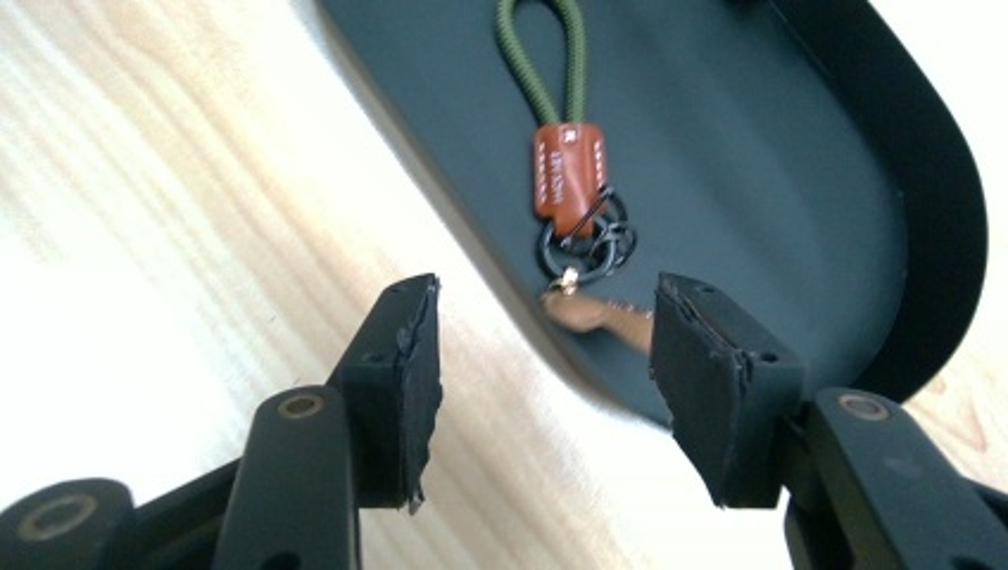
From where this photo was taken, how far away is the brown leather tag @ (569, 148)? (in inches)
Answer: Somewhere near 7.5 in.
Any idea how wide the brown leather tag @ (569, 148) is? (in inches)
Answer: That'd be about 1.0 in.
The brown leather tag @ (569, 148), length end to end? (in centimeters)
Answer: My estimate is 4.1 cm.
